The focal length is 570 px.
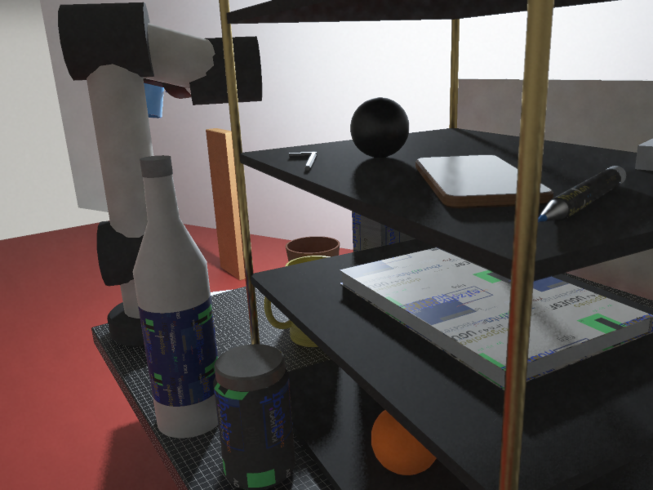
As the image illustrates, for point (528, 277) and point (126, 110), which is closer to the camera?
point (528, 277)

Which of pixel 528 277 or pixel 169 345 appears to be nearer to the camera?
pixel 528 277

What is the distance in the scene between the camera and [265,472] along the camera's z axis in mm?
535

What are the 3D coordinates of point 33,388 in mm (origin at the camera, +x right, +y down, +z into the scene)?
(-1197, 586, 2349)

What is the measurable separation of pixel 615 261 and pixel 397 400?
72.2 cm

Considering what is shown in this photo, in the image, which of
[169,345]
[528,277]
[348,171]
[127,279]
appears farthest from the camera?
[127,279]

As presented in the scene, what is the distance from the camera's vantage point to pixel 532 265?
264mm

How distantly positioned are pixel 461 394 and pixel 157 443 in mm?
381

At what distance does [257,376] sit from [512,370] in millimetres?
279

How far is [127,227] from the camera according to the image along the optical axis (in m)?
0.803

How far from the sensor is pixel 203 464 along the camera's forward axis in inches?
23.08

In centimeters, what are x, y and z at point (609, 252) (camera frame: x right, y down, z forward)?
(14.5, 0.4, 29.5)

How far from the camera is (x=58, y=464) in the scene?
6.208 feet

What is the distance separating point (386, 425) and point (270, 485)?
0.124m

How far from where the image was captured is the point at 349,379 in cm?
70.8

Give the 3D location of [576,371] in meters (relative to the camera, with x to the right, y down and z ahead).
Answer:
(0.191, 0.097, 0.439)

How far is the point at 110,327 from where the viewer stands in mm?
846

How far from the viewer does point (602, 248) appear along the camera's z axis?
0.291m

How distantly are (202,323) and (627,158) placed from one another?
0.435 meters

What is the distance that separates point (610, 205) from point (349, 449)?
35.7 cm

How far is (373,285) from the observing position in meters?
0.578

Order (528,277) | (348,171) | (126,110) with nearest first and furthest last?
1. (528,277)
2. (348,171)
3. (126,110)

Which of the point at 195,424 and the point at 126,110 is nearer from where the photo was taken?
the point at 195,424
